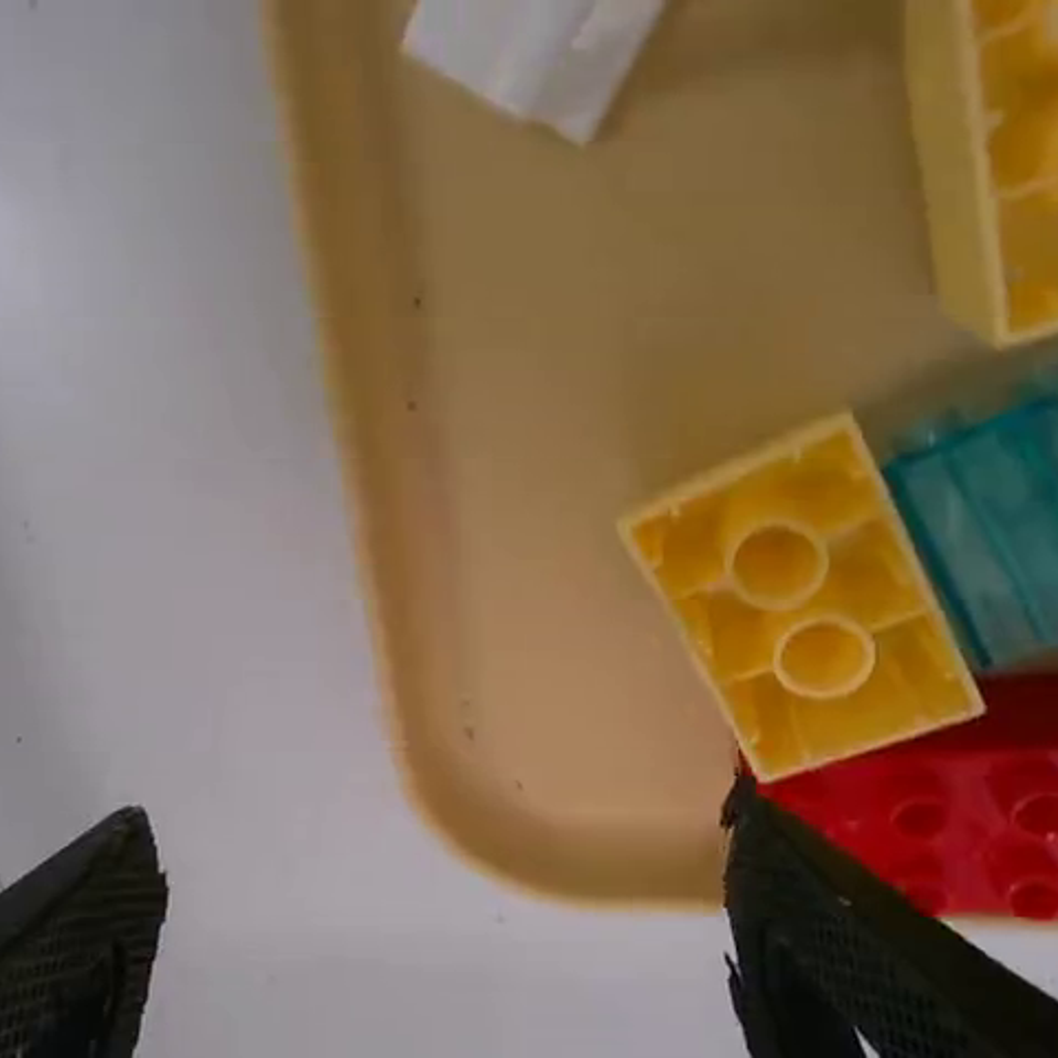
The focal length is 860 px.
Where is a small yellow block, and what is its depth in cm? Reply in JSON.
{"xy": [801, 596], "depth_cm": 11.6}
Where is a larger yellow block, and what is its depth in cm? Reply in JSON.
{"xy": [1039, 166], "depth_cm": 9.2}
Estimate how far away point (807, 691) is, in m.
0.121
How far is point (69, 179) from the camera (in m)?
0.136
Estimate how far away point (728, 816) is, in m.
0.155
